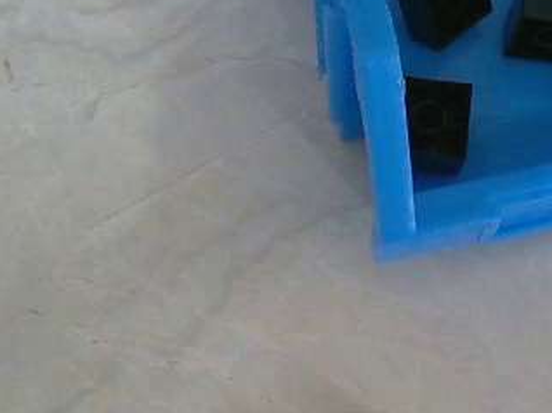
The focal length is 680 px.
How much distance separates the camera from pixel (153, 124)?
30.2 cm

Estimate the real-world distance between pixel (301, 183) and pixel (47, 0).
14.3 cm

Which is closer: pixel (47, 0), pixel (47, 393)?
Pixel (47, 393)

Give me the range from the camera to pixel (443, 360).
26.0 cm

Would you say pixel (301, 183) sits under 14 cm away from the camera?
No

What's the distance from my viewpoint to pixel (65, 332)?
27.7 cm

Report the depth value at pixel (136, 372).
26.9 cm

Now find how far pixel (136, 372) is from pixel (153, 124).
10.5 cm

